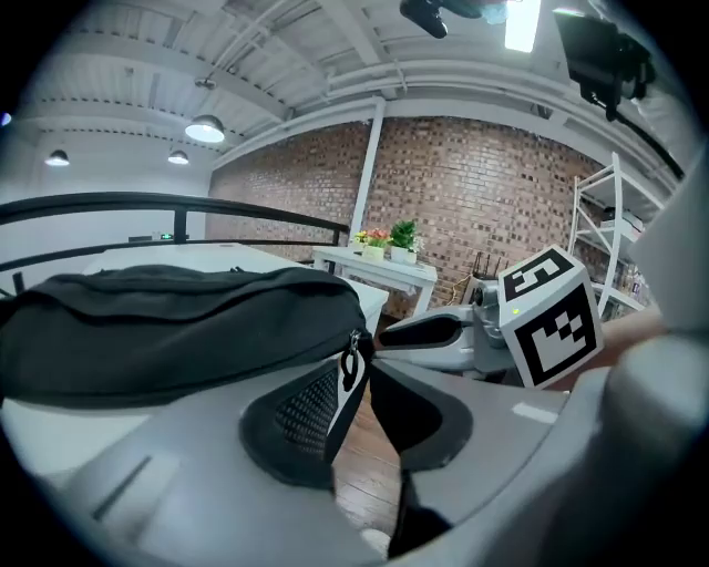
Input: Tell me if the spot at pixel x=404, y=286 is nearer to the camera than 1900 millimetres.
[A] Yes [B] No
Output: A
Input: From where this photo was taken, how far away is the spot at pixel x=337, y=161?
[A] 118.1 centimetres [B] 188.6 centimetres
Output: B
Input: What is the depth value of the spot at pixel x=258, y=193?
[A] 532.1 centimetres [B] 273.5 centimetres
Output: B
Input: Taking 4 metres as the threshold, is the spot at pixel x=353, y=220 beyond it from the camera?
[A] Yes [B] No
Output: B
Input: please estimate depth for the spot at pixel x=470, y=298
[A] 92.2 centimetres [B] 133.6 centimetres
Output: B
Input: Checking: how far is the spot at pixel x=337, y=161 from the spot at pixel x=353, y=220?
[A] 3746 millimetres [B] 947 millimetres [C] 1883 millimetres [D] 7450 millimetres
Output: B
